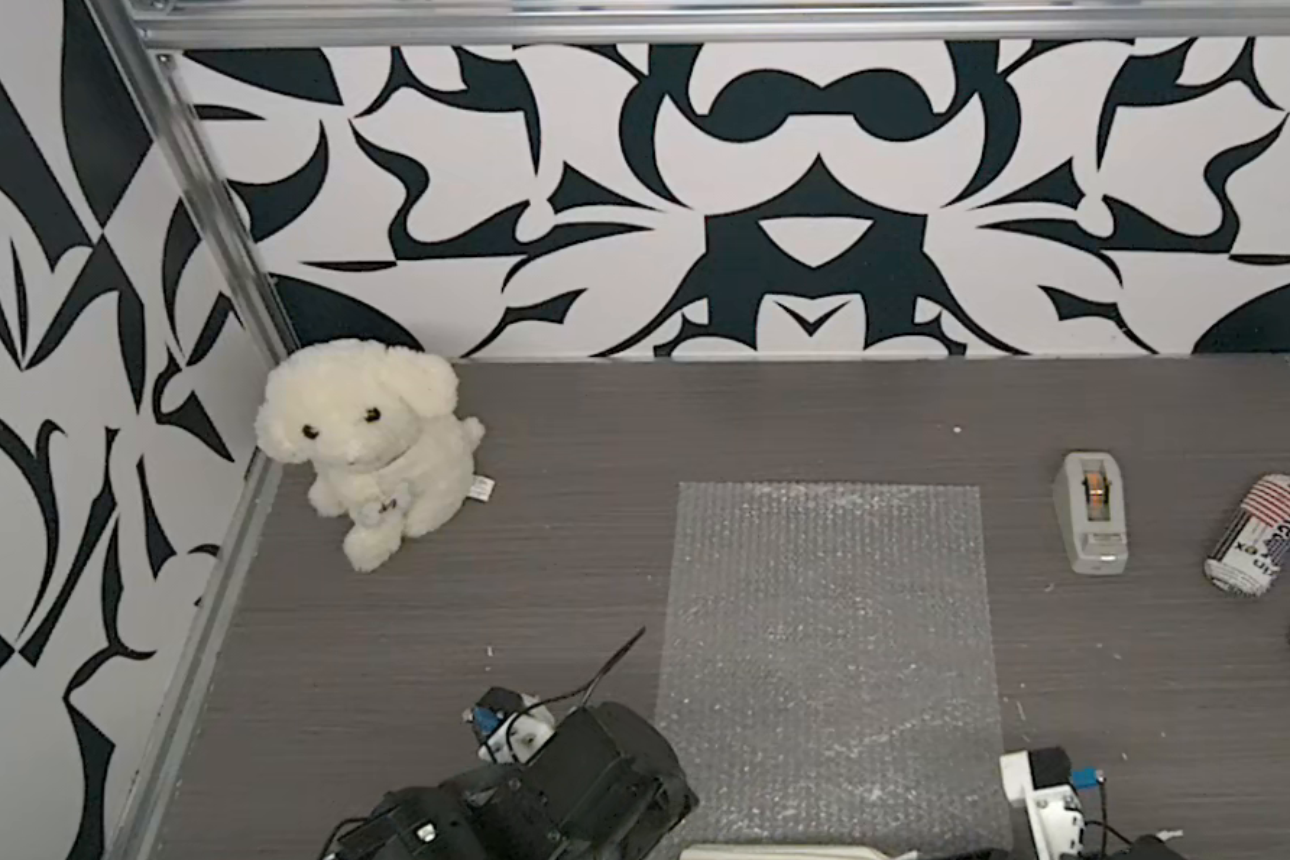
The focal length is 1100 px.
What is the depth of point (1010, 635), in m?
1.010
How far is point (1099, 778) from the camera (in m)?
0.757
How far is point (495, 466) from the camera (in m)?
1.136
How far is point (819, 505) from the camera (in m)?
1.099
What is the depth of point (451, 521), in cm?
108.6
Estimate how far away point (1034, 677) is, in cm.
98.4
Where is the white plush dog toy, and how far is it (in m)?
(395, 456), 0.992 m
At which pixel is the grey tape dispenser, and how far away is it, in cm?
(1094, 490), 105.5 cm
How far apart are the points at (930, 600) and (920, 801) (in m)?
0.199
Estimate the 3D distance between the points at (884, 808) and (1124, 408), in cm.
57.8
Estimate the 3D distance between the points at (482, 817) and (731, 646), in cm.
43.1
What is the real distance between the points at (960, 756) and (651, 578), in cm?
33.1
